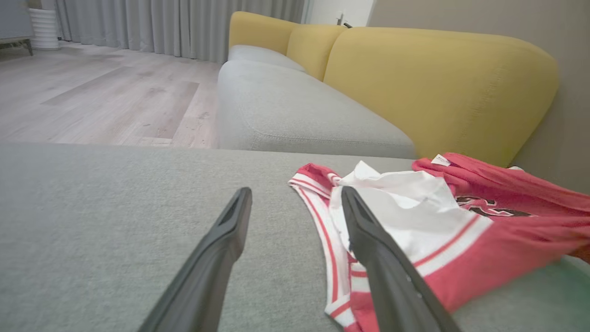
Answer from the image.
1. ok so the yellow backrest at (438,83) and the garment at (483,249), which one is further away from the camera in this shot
yellow backrest
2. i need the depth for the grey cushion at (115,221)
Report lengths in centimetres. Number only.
18.4
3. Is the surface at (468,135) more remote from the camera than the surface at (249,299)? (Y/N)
Y.
